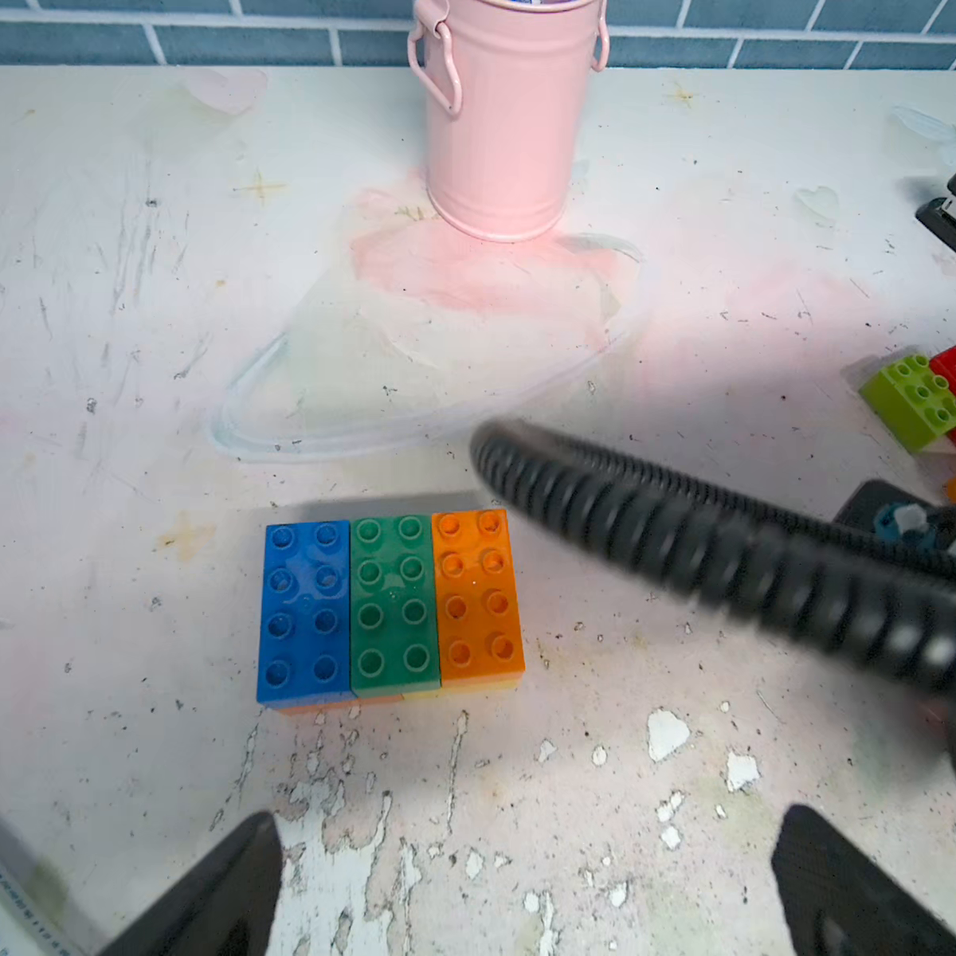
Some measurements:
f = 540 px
### What is the fingertip distance to the orange brick at (475,562)? Don't use digits.
thirteen centimetres

### In this image, how far are the gripper's fingertips from the blue brick at (304,585)? Don't use digits.
fourteen centimetres

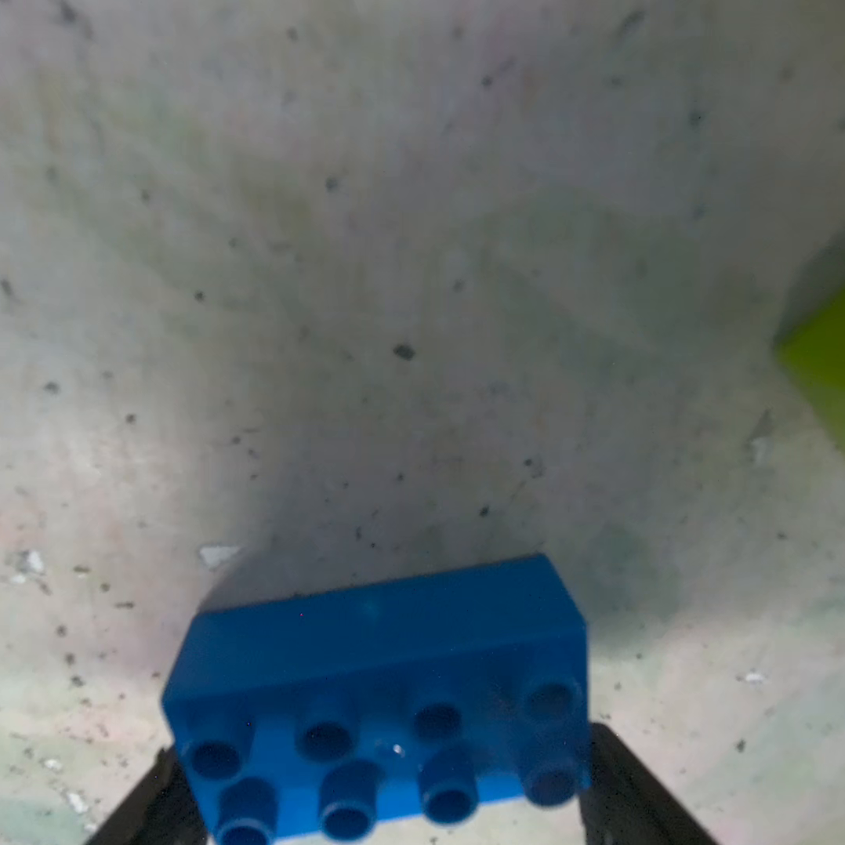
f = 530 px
### What is the fingertip distance to the dark blue lego brick at (392,700)? Don't use digits.
two centimetres

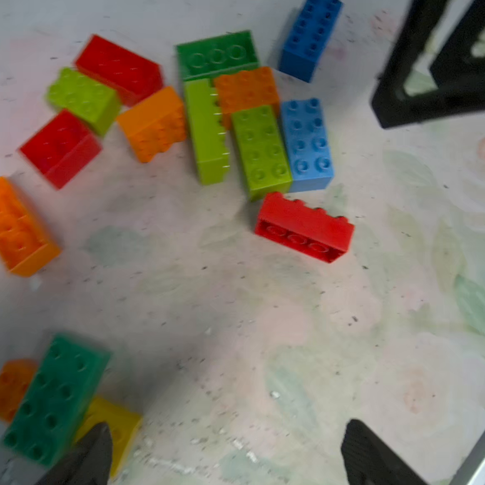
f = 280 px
### What is the fingertip distance to the orange brick at (154,122)? Don't use digits.
nineteen centimetres

